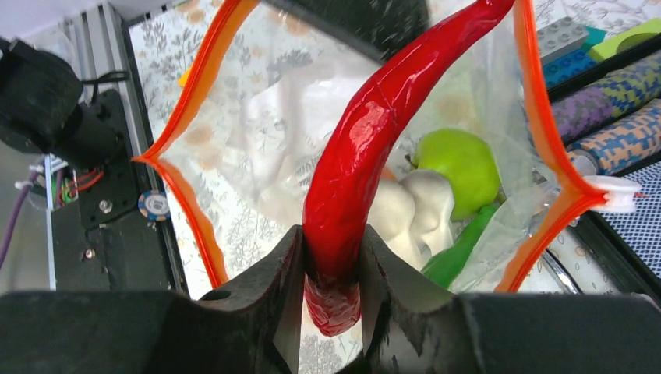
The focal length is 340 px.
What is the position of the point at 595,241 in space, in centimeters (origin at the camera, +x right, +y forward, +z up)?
(20.9, 26.6, -4.1)

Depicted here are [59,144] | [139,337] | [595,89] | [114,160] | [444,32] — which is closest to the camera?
[139,337]

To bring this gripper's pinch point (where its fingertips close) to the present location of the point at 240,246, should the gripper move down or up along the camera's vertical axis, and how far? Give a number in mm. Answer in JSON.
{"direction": "down", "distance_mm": 39}

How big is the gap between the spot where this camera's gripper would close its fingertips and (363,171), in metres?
0.05

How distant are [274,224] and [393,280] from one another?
277mm

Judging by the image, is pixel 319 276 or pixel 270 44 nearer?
pixel 319 276

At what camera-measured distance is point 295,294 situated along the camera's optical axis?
0.10 metres

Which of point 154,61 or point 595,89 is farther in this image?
point 154,61

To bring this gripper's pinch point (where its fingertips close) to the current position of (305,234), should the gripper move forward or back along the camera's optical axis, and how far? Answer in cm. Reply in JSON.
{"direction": "back", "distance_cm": 2.7}

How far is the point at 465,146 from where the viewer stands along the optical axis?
10.73 inches

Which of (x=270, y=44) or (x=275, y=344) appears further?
(x=270, y=44)

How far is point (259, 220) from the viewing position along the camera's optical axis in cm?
35.5

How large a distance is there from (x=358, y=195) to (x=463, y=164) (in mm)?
184

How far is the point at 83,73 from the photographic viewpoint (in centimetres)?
49.4

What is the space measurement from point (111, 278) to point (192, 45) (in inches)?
12.99

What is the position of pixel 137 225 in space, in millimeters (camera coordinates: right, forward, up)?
(-218, 373, -39)

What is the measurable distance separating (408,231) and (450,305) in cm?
23.4

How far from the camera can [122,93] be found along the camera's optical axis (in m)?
0.46

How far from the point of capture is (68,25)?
0.55 m

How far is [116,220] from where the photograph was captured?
1.241ft

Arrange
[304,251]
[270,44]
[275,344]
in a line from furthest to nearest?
[270,44], [304,251], [275,344]

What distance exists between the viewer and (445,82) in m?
0.39

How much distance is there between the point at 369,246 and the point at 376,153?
1.26 inches

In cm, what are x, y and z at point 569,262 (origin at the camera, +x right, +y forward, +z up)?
(20.5, 29.1, -6.3)

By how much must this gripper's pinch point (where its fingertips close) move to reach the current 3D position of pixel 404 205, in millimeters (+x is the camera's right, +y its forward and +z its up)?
(55, 109, 7)

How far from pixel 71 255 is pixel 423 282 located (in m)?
0.43

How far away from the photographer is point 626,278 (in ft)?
0.83
